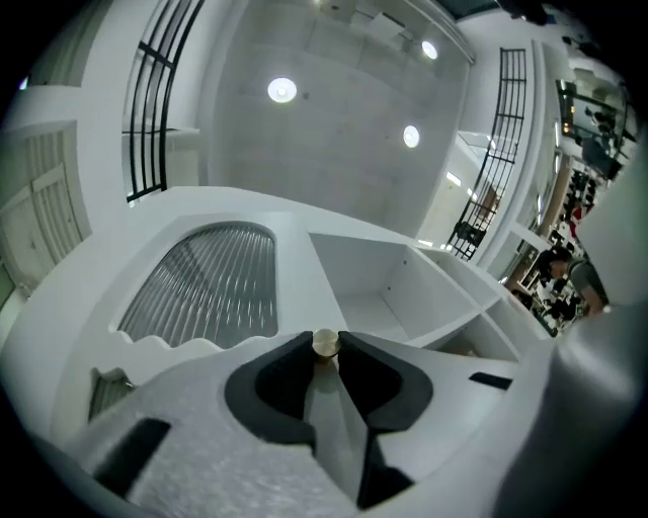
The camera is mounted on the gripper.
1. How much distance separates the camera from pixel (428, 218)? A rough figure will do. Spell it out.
four hundred eighty-three centimetres
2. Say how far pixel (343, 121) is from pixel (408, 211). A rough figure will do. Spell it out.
three hundred forty-seven centimetres
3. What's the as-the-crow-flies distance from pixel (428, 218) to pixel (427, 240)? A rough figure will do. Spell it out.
one hundred three centimetres
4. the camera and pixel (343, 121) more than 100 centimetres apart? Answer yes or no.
yes
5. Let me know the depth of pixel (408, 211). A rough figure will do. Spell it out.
four hundred seventy-four centimetres
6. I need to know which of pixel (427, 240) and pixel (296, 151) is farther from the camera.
pixel (427, 240)
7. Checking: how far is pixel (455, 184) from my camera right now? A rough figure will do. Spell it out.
four hundred twenty-six centimetres
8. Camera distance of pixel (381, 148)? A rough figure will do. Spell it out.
three hundred seventy-four centimetres
